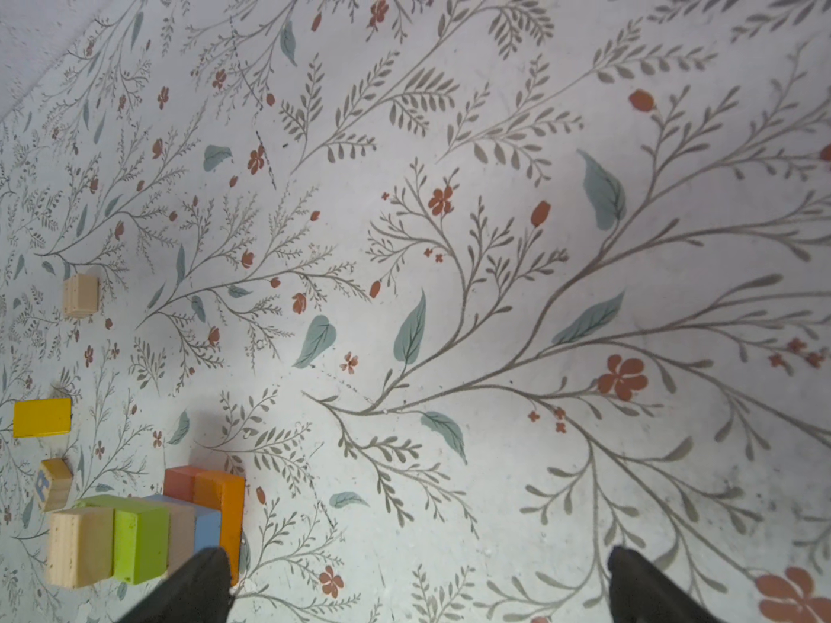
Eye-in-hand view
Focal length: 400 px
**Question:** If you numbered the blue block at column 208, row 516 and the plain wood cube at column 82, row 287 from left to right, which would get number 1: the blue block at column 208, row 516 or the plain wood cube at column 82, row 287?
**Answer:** the plain wood cube

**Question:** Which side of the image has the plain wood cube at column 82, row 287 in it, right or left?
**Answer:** left

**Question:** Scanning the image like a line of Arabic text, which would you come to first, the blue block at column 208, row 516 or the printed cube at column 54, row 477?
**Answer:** the blue block

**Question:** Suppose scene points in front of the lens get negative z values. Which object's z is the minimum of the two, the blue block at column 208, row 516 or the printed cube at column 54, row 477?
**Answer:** the printed cube

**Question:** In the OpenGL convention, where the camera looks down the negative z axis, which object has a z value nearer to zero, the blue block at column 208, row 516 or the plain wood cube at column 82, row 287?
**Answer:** the blue block

